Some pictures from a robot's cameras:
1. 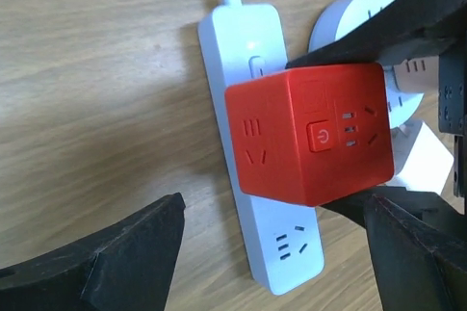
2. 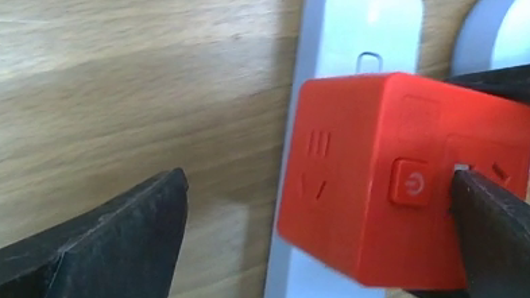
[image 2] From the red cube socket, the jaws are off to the left as seen in the photo.
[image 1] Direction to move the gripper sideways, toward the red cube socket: right.
